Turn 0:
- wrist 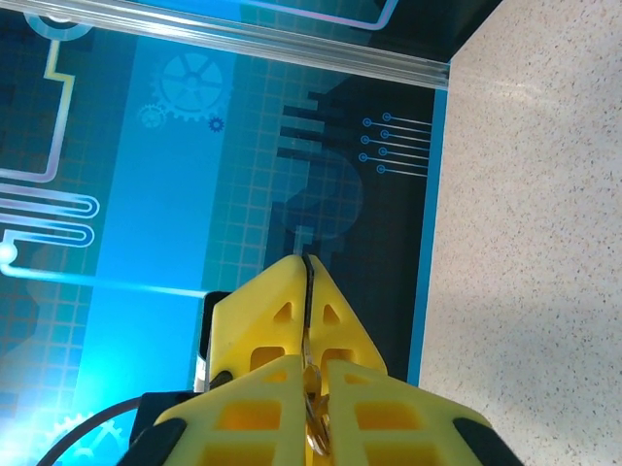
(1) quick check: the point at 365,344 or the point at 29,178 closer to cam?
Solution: The point at 365,344 is in front.
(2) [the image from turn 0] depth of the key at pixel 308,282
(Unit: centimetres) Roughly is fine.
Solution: 11 centimetres from the camera.
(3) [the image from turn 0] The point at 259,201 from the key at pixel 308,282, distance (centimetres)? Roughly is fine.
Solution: Just about 64 centimetres.
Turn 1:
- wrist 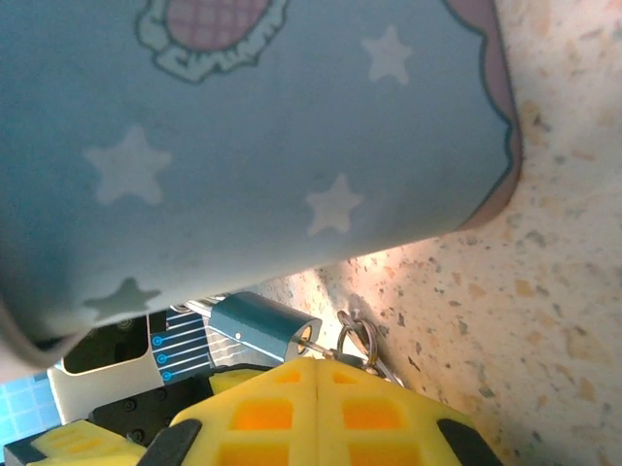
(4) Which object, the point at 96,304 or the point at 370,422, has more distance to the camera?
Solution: The point at 370,422 is the farther one.
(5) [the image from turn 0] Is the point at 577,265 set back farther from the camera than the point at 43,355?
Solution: no
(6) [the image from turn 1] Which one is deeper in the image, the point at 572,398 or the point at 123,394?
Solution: It would be the point at 123,394.
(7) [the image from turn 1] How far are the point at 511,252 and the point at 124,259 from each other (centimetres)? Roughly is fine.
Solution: Somewhere around 5 centimetres.
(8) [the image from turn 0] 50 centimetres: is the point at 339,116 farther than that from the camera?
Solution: yes
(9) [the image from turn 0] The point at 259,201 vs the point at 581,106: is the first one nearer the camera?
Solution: no
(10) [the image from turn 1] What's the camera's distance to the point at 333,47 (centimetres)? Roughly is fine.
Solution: It's 4 centimetres away.
